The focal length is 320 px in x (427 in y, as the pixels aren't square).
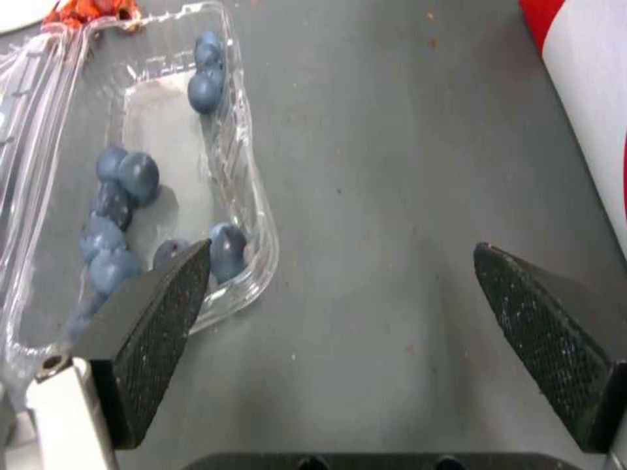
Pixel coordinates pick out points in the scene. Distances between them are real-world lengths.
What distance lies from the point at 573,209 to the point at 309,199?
0.139 meters

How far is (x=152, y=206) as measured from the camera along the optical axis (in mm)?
178

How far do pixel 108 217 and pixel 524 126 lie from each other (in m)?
0.242

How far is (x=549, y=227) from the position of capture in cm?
15.7

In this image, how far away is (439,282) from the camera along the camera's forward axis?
0.143 m

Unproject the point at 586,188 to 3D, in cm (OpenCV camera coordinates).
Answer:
(15.0, -2.2, 17.1)

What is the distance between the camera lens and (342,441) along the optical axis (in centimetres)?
11.5

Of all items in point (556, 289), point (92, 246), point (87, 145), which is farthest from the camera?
point (87, 145)

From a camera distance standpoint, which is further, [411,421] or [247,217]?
[247,217]

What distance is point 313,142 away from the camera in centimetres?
19.4

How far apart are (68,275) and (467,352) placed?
190 mm

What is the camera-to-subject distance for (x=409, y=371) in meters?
0.126

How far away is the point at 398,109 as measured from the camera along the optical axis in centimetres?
20.6

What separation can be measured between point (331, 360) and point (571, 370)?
7.8 centimetres

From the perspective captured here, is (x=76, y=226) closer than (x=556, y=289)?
No

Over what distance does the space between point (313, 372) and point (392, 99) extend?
149 millimetres

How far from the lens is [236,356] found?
0.133 metres

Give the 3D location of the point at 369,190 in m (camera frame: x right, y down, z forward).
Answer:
(0.031, -0.020, 0.173)

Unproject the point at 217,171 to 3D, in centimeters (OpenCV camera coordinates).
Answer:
(-5.8, -3.1, 18.9)

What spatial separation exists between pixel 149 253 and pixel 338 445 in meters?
0.117

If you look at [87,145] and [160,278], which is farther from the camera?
[87,145]

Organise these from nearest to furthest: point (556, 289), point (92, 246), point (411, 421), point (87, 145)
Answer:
1. point (556, 289)
2. point (411, 421)
3. point (92, 246)
4. point (87, 145)

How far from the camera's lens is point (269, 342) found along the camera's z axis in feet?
0.442
